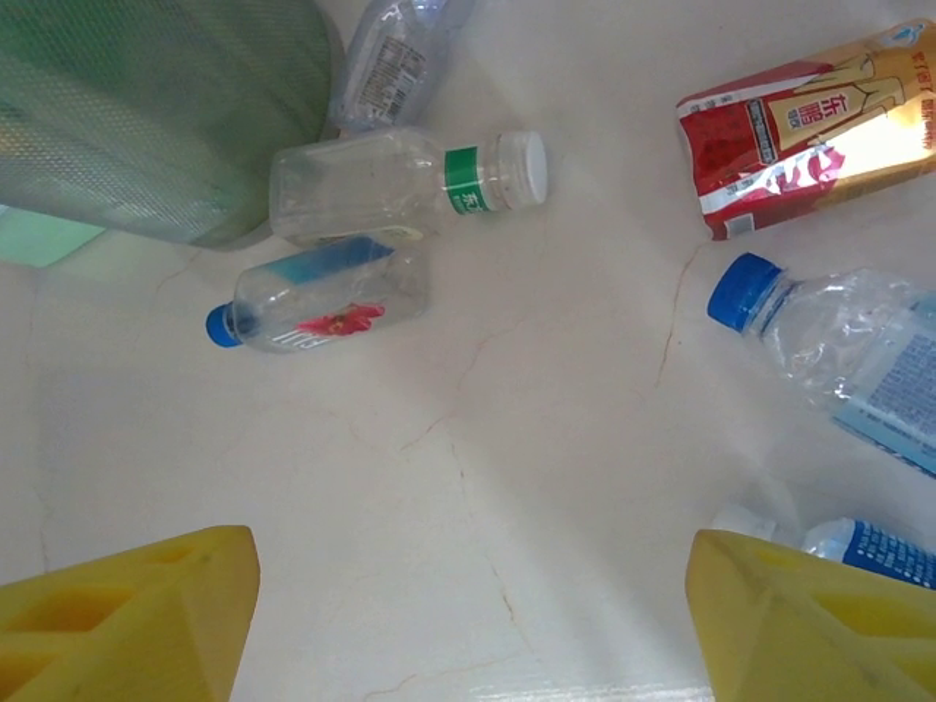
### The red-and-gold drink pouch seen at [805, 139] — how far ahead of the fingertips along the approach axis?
16 centimeters along the approach axis.

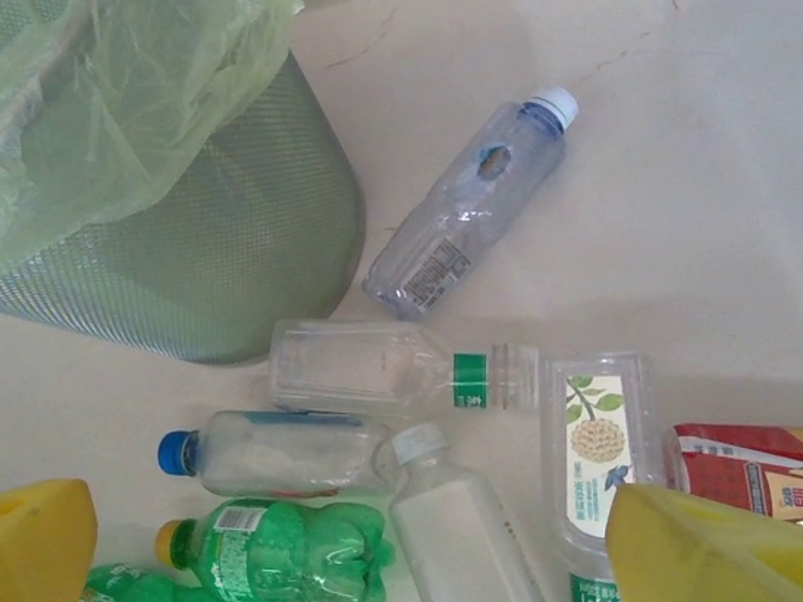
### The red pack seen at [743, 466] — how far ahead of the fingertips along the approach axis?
14 centimeters along the approach axis.

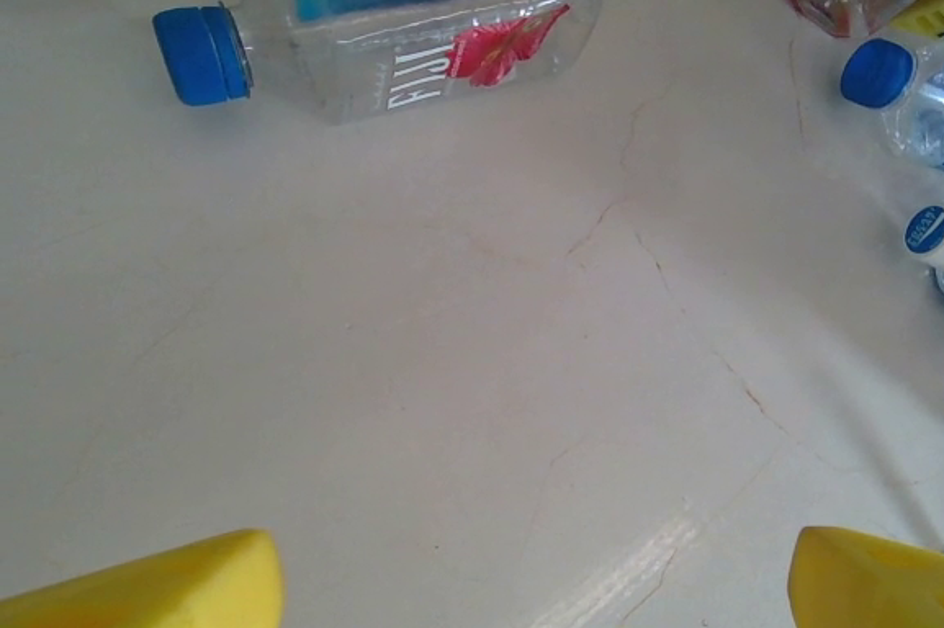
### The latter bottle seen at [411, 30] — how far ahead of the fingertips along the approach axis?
17 centimeters along the approach axis.

